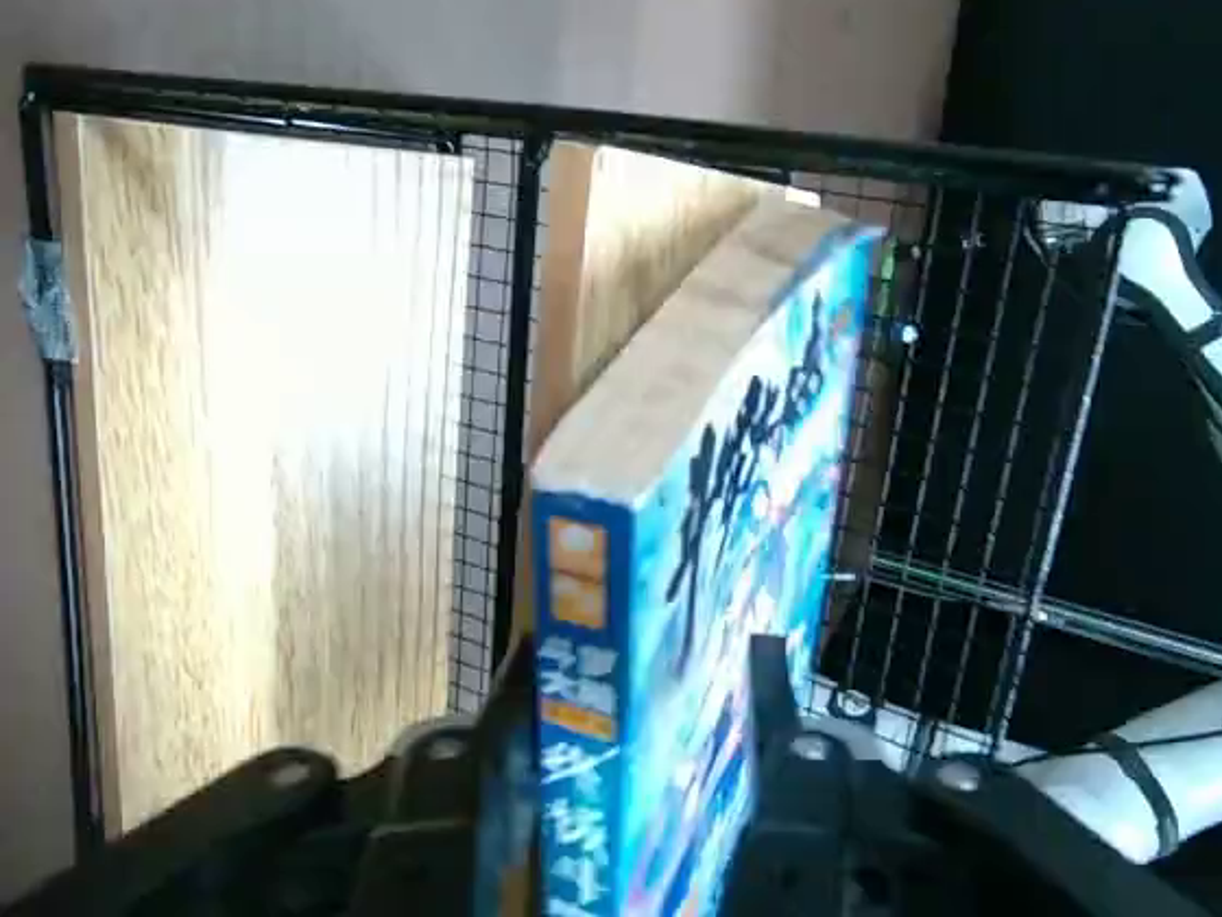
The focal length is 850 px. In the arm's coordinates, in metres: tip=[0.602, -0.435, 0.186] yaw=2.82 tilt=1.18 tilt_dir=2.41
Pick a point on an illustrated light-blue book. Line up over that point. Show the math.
Illustrated light-blue book: at (740, 505)
Going straight down, the gripper lands at: (48, 463)
Offset right in the picture: about 0.016 m
Offset up in the picture: about 0.031 m, after correcting for the viewing angle (in raw pixels, the point is below the landing spot)
Picture right, in the arm's axes = (cos(yaw), sin(yaw)) = (cos(2.82), sin(2.82)) = (-0.949, 0.316)
Picture up, in the arm's axes = (-sin(yaw), cos(yaw)) = (-0.316, -0.949)
Move = offset right * picture right + offset up * picture up = 0.016 * (-0.949, 0.316) + 0.031 * (-0.316, -0.949) = (-0.025, -0.024) m
Goal = tip + move = (0.602, -0.435) + (-0.025, -0.024) = (0.577, -0.459) m
Length of the move = sqrt((-0.025)^2 + (-0.024)^2) = 0.035 m
Lined up before moving (within 0.02 m)? 0.035 >= 0.02, so no
